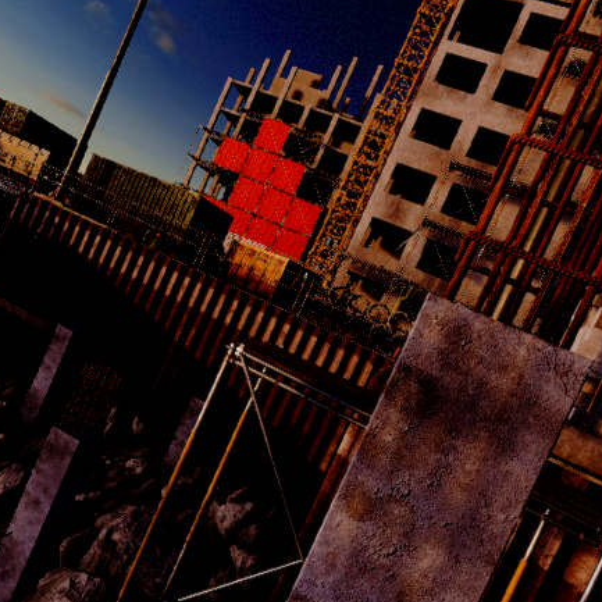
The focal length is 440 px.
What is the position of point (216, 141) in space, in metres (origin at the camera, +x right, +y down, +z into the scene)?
(-11.52, -21.82, 62.70)

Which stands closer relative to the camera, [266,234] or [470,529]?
[470,529]

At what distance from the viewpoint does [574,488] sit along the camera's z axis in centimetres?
525

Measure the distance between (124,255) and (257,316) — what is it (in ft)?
18.7

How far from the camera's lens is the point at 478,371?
157cm

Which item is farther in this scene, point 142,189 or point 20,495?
point 142,189

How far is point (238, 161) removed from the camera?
58034 millimetres

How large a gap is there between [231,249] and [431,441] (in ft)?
56.7

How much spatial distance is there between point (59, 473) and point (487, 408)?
823 centimetres

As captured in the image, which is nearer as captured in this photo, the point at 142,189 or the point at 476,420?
the point at 476,420

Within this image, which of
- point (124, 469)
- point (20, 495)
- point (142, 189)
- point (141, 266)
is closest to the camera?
point (20, 495)

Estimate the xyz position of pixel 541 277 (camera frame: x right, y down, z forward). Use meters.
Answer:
(15.09, -1.45, 27.41)

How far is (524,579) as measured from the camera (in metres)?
5.31

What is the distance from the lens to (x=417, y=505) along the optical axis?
1571 mm

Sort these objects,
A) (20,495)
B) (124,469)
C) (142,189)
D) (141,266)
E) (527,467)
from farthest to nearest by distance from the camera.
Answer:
(142,189) > (141,266) > (124,469) > (20,495) > (527,467)

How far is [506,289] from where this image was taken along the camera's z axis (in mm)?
6388

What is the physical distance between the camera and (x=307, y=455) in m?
14.2

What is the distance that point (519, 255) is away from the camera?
162cm

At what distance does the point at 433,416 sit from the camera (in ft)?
5.22

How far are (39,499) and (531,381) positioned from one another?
879 cm

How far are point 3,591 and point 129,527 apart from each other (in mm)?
2425

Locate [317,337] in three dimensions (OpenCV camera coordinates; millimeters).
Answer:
(563, 1193, 14401)

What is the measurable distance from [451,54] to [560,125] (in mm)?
33744
